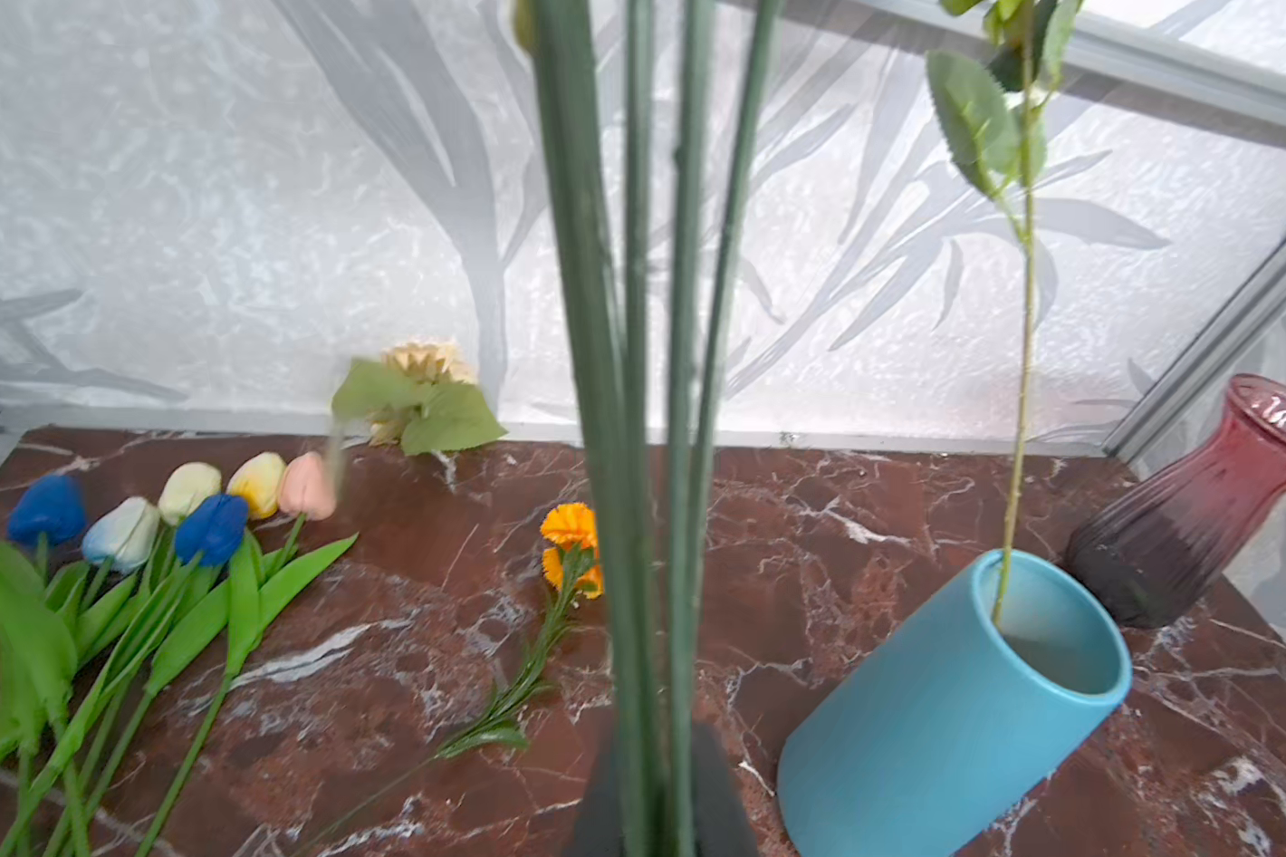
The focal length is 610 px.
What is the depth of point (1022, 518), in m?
0.655
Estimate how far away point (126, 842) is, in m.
0.309
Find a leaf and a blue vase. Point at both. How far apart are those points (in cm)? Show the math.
Leaf: pixel (455, 426), depth ≈ 52.4 cm
Blue vase: pixel (956, 717), depth ≈ 26.5 cm
Offset in the image plane ≈ 32.8 cm
Depth offset = 52.4 - 26.5 = 25.9 cm
Total distance = √(offset in the image plane² + depth offset²) = √(32.8² + 25.9²) = 41.8 cm
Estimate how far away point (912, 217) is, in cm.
55.2
